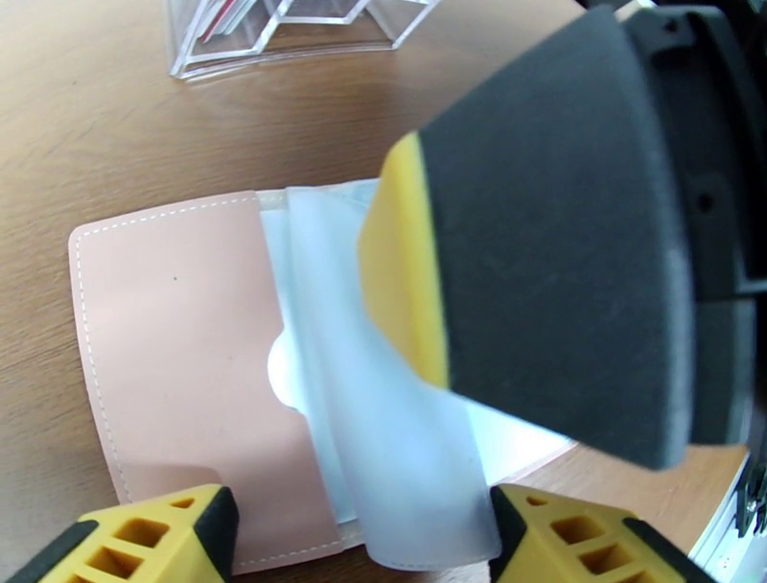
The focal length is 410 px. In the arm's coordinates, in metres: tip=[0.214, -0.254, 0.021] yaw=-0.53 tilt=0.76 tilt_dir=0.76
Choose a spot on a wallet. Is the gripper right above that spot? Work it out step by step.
Wallet: at (238, 369)
Spot straight below the gripper: (375, 499)
Gap right in the picture ~ -0.034 m
Gap up in the picture ~ 0.032 m
Picture right, in the arm's axes = (cos(yaw), sin(yaw)) = (cos(-0.53), sin(-0.53)) = (0.863, -0.506)
Picture up, in the arm's axes = (-sin(yaw), cos(yaw)) = (0.506, 0.863)
Move = gap right * picture right + gap up * picture up = -0.034 * (0.863, -0.506) + 0.032 * (0.506, 0.863) = (-0.013, 0.045) m
Goal = tip + move = (0.214, -0.254) + (-0.013, 0.045) = (0.201, -0.209) m
Length of the move = sqrt((-0.013)**2 + 0.045**2) = 0.047 m
Lined up (within 0.02 m)? 0.047 >= 0.02, so no
